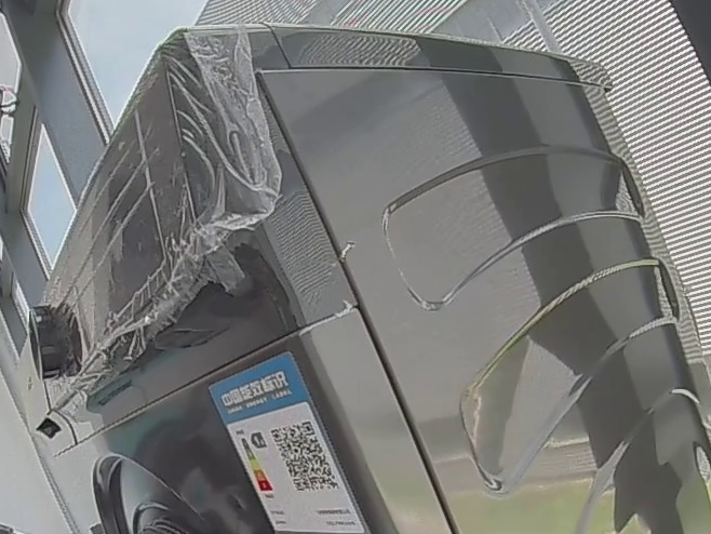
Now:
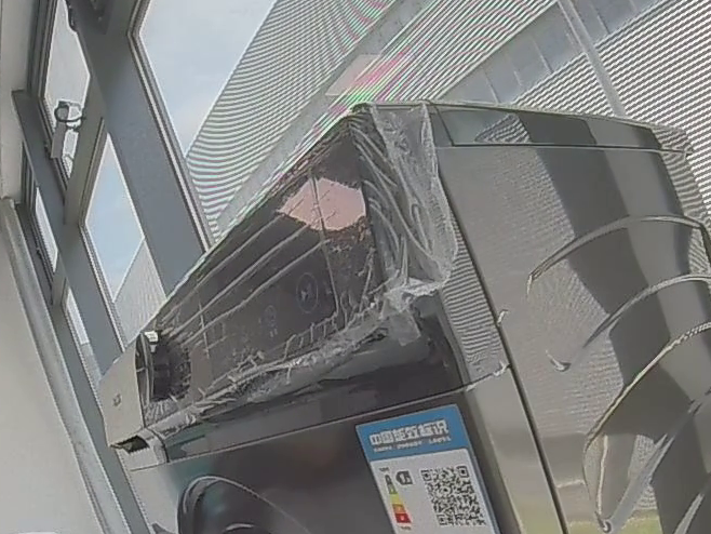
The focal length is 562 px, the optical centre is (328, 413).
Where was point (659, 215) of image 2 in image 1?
[576, 146]
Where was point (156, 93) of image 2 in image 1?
[87, 72]
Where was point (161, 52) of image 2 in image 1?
[98, 34]
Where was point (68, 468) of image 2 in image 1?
[30, 465]
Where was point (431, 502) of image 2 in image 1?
[286, 465]
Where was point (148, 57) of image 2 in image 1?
[78, 37]
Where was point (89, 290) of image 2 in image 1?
[35, 279]
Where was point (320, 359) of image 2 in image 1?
[160, 314]
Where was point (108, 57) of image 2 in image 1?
[37, 39]
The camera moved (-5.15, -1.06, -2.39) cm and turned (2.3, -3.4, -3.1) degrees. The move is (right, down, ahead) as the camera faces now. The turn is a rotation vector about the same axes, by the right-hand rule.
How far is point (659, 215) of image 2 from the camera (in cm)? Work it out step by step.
In image 1: (576, 146)
Lens distortion: too large to triangulate
Depth ≈ 35.2 cm
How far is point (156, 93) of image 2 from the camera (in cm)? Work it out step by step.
In image 1: (87, 72)
Lens distortion: too large to triangulate
Depth ≈ 163.7 cm
